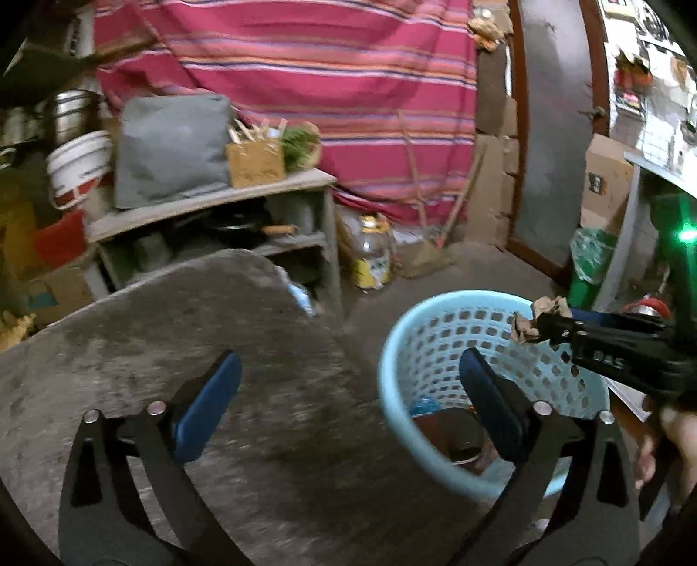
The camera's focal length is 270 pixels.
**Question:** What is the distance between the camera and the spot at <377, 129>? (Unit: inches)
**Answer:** 43.8 inches.

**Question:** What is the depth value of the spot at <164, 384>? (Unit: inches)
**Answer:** 8.2 inches.

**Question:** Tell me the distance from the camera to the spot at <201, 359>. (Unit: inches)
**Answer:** 9.4 inches.

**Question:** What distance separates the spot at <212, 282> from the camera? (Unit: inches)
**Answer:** 14.1 inches.

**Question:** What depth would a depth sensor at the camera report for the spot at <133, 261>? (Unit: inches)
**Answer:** 27.4 inches.

